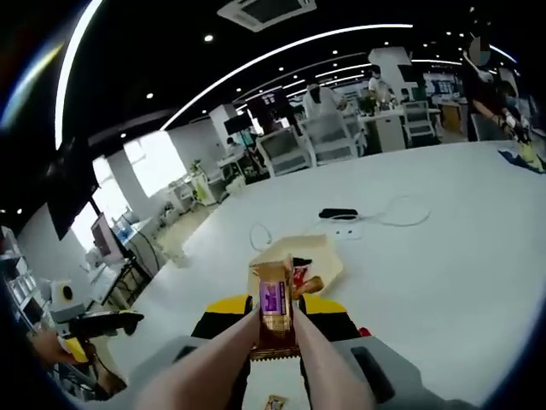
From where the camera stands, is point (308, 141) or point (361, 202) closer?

point (361, 202)

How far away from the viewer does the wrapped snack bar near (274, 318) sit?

3.7 in

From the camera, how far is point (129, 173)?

138.4 in

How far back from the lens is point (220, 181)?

143.5 in

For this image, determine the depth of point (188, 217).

153.6 in

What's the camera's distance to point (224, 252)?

22.2 in

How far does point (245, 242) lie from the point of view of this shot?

22.5 in

